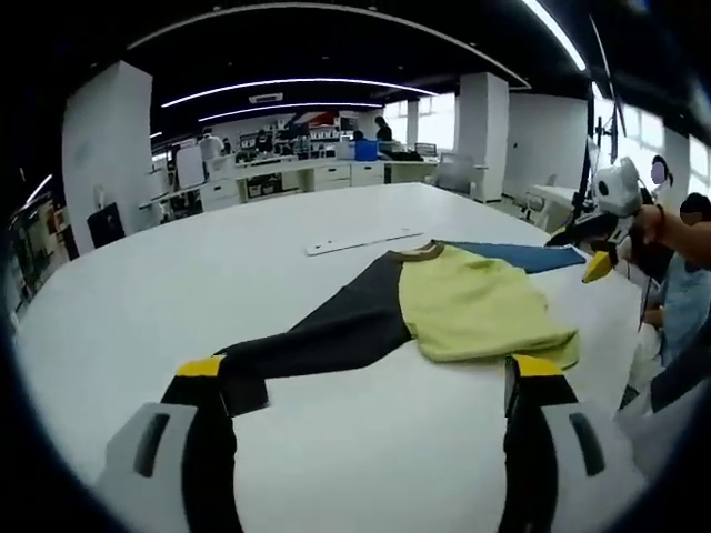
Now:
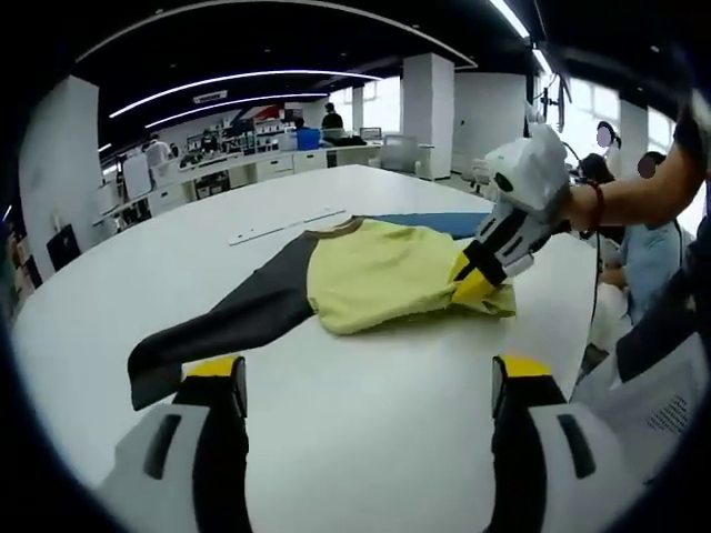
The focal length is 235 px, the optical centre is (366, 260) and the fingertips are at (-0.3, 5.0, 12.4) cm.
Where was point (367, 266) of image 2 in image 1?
[457, 295]
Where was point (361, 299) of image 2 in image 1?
[459, 329]
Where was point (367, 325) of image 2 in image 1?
[467, 356]
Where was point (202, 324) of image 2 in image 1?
[299, 339]
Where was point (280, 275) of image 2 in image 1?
[372, 296]
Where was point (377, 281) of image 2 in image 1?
[470, 312]
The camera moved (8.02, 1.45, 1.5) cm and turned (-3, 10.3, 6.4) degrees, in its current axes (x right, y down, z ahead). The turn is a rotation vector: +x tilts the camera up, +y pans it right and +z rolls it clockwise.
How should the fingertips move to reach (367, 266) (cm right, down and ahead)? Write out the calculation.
Match in image 1: (457, 295)
Lens distortion: too large to triangulate
Depth ≈ 35.1 cm
Right of the camera = (x - centre x) · depth / focal length = (367 - 366) · 35.1 / 235 = 0.1 cm
Down from the camera = (y - centre y) · depth / focal length = (266 - 260) · 35.1 / 235 = 0.9 cm
From the fingertips = (right, down, depth) - fingertips = (0.1, 0.9, 35.1) - (-0.3, 5.0, 12.4) = (0.4, -4.1, 22.7) cm
Between the fingers? no
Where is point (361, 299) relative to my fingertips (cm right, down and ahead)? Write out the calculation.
Match in image 1: (459, 329)
Lens distortion: too large to triangulate
Depth ≈ 28.9 cm
Right of the camera = (x - centre x) · depth / focal length = (361 - 366) · 28.9 / 235 = -0.6 cm
Down from the camera = (y - centre y) · depth / focal length = (299 - 260) · 28.9 / 235 = 4.8 cm
From the fingertips = (right, down, depth) - fingertips = (-0.6, 4.8, 28.9) - (-0.3, 5.0, 12.4) = (-0.3, -0.2, 16.5) cm
Between the fingers? no
